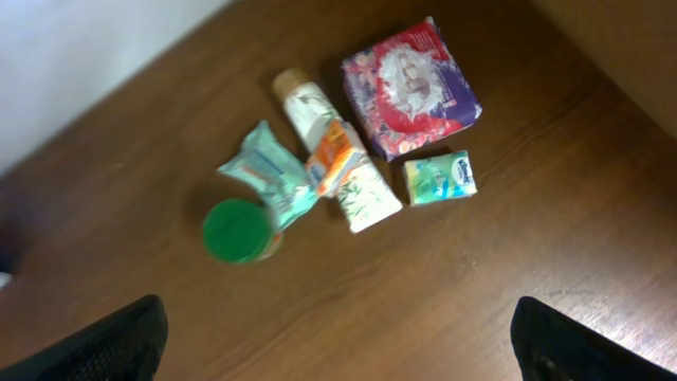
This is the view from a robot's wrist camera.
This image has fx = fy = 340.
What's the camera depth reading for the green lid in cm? 35.5
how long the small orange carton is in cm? 7.8
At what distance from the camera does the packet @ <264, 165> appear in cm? 41.6
